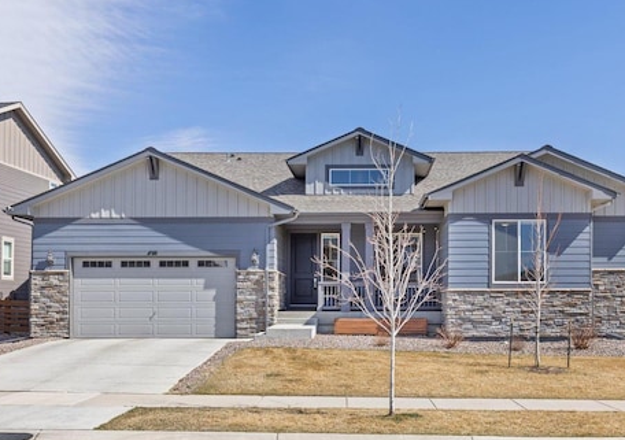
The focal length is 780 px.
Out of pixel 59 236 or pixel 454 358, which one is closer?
pixel 454 358

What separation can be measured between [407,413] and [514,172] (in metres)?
12.6

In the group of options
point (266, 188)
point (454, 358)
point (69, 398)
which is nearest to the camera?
point (69, 398)

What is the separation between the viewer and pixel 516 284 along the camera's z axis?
74.9 feet

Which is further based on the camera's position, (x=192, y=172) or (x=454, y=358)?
(x=192, y=172)

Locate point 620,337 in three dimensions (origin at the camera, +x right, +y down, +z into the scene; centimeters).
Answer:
(937, 359, 2339)

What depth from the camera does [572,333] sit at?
21731mm

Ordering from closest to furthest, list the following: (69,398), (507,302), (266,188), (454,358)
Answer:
(69,398)
(454,358)
(507,302)
(266,188)

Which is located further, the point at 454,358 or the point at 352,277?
the point at 352,277

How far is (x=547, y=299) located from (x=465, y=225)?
3259mm

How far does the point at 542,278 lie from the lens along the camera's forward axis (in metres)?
22.6

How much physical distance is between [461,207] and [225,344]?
7.94 metres

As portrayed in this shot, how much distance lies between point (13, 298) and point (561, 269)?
2134 cm

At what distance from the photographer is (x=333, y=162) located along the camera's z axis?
2678 centimetres

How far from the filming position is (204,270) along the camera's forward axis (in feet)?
77.4

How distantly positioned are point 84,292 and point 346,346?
832 centimetres

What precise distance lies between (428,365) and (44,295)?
40.0 feet

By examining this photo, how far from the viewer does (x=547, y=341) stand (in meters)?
22.3

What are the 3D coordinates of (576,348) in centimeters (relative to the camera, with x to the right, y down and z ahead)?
(714, 349, 2084)

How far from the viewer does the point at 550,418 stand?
39.0 ft

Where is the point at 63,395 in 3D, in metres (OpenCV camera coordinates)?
(-4.57, 3.23, 14.61)

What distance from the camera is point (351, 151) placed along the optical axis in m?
26.7

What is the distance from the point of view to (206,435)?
1087cm
